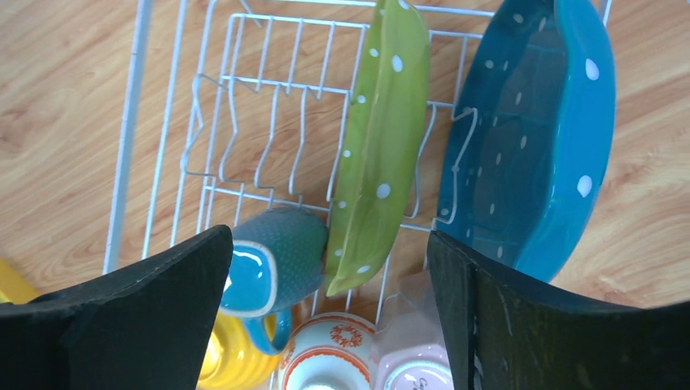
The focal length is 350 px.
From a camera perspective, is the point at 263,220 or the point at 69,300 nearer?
the point at 69,300

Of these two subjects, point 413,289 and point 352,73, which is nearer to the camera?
point 413,289

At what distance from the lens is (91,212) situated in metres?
0.402

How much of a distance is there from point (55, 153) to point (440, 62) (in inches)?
17.63

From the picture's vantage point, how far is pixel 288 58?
1.158 ft

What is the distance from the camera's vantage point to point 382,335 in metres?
0.218

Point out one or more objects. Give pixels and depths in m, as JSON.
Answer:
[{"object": "upright green plate", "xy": [378, 155], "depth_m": 0.144}, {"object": "blue plate", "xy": [530, 138], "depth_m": 0.178}]

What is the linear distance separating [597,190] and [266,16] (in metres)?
0.332

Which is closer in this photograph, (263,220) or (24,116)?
(263,220)

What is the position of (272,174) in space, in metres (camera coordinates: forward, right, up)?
(0.357, -0.071, 0.019)

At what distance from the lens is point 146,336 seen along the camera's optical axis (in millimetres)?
86

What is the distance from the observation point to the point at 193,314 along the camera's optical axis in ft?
0.370

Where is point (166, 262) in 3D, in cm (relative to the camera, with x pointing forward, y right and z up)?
(10.1, -5.1, -2.0)

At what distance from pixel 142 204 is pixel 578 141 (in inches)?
16.05

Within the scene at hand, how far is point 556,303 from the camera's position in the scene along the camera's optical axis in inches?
2.79

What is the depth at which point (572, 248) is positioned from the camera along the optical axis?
13.8cm

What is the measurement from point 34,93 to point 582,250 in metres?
0.615

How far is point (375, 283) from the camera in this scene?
1.102 feet
